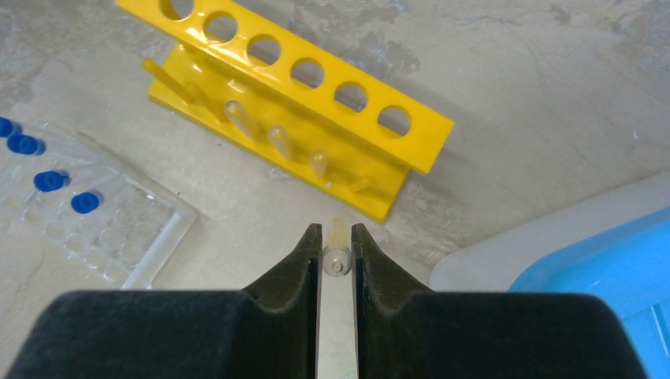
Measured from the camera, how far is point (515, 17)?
1.059 feet

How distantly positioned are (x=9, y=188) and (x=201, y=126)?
0.562 feet

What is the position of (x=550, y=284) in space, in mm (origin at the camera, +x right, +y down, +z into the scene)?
(74, 32, 119)

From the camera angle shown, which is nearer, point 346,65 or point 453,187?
point 346,65

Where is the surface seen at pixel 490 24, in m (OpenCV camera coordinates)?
(0.142, -0.162, 0.321)

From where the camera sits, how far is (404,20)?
0.317 metres

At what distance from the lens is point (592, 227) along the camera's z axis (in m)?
0.310

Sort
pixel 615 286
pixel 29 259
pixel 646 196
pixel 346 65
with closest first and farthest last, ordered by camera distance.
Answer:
1. pixel 615 286
2. pixel 346 65
3. pixel 29 259
4. pixel 646 196

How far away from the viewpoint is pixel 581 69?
12.73 inches

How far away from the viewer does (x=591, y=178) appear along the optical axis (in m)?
0.317

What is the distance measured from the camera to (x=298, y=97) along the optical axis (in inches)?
8.48

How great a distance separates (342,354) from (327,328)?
0.027m

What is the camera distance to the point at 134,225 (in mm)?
292

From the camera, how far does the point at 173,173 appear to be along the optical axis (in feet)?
0.978

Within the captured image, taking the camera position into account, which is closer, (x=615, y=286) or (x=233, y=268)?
(x=615, y=286)

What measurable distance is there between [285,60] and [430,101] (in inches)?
6.01

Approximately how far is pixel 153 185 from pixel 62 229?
8.6 cm

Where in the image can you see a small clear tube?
[336,257]
